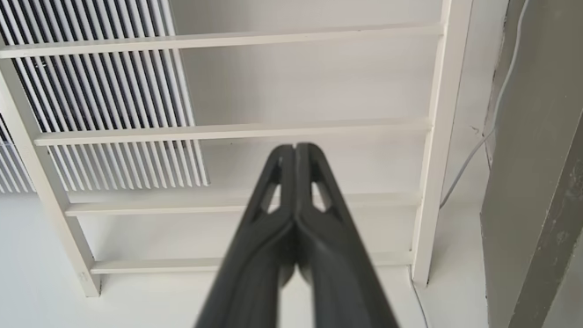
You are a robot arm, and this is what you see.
How far from the camera would you say the spot at pixel [331, 131] is? In inches, please. Format: JSON -> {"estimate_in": 32.7}
camera to the spot at pixel [542, 144] distance pls
In inches, please. Format: JSON -> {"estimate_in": 30.8}
how far between the spot at pixel [162, 274] and the spot at pixel [38, 272]
In inches, please. Format: JSON -> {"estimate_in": 13.7}
